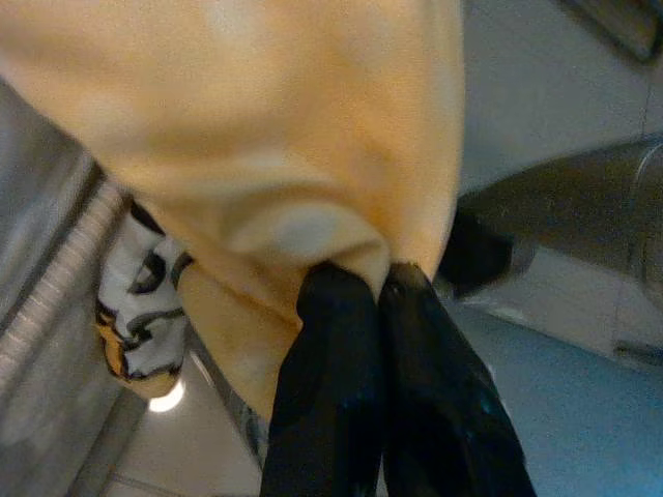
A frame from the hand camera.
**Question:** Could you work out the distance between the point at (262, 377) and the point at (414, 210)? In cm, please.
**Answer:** Somewhere around 5.2 centimetres.

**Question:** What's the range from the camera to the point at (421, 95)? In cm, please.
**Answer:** 8.3 centimetres from the camera.

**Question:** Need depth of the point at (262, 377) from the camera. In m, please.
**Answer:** 0.100 metres from the camera.

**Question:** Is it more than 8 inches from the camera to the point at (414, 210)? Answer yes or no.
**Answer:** No

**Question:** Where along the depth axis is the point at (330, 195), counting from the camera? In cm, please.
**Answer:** Its depth is about 8.2 centimetres.

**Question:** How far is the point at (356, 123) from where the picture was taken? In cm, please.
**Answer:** It's about 8.1 centimetres away.

